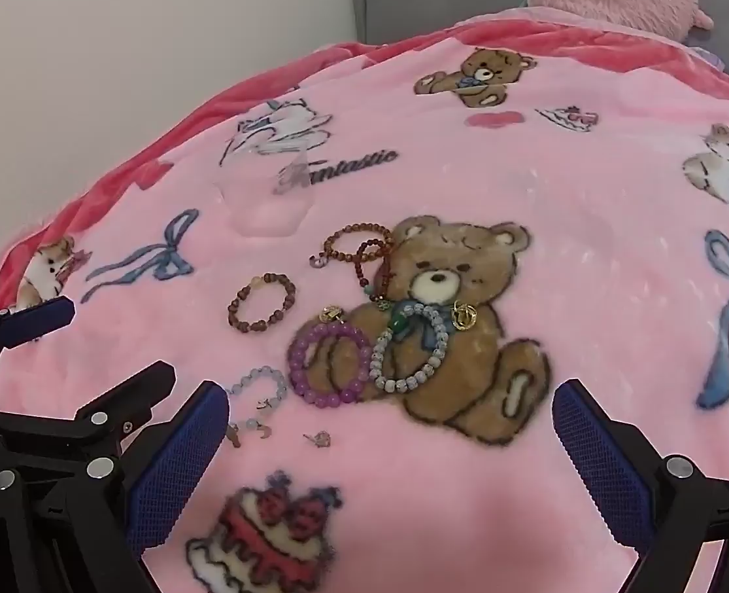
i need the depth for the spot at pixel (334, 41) 111.7 centimetres.
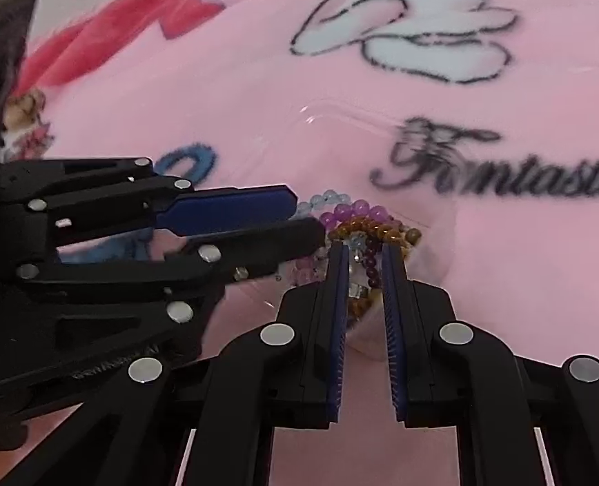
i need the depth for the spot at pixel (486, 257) 20.7 centimetres.
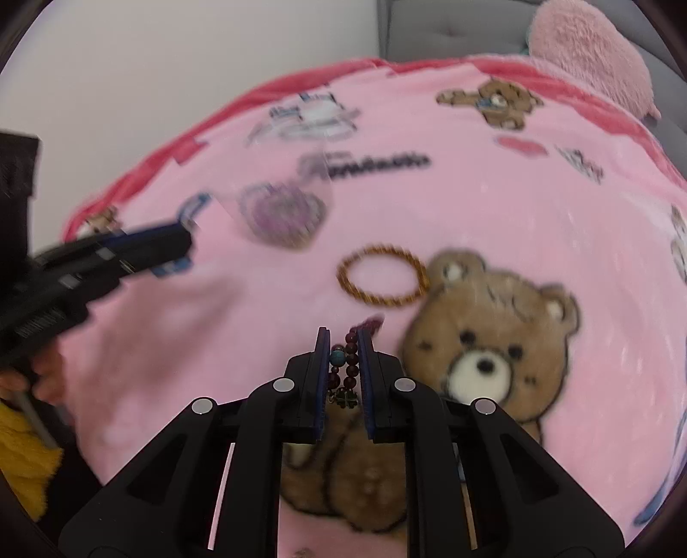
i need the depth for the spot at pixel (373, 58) 64.9 centimetres.
